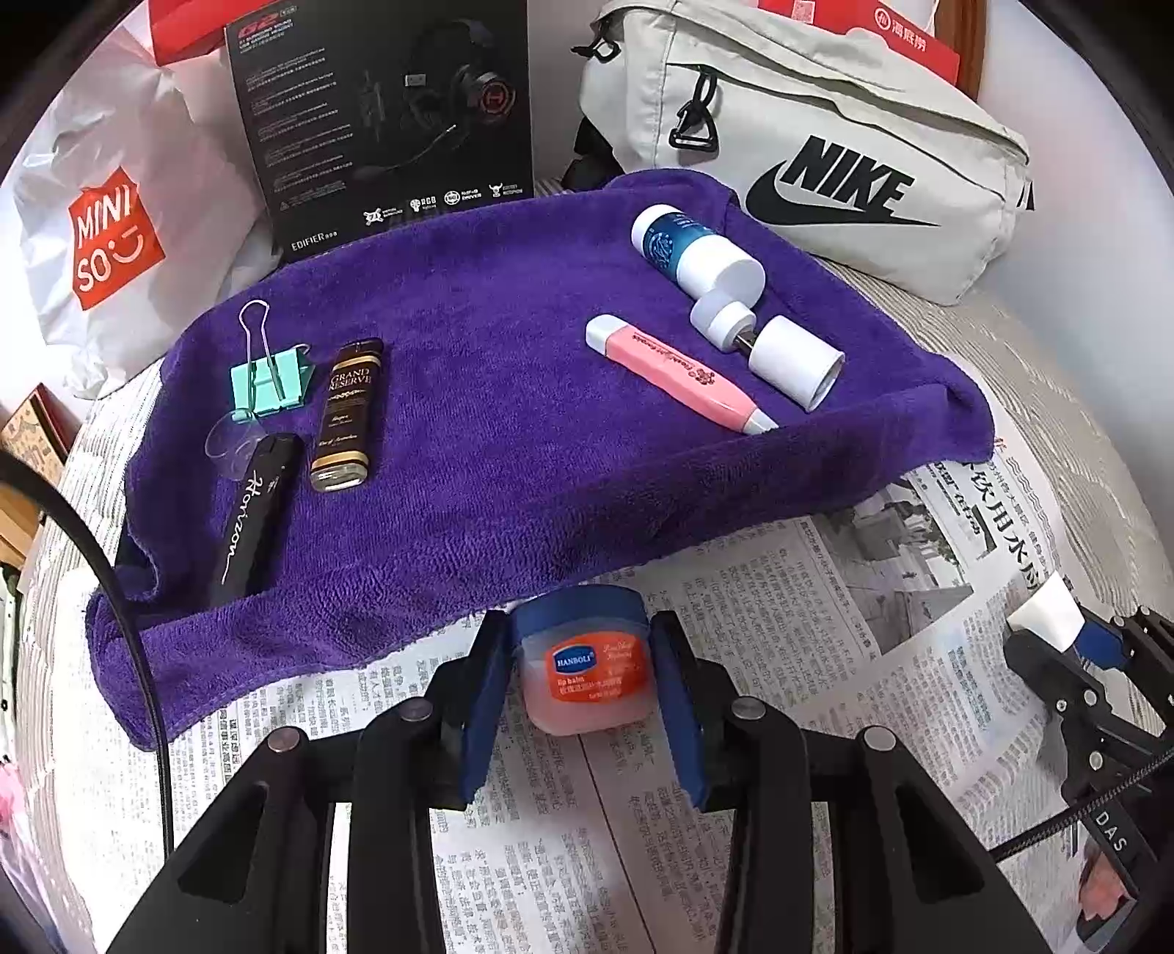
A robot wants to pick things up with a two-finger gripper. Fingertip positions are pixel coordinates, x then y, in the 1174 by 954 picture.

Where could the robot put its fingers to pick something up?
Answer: [[224, 396], [318, 374]]

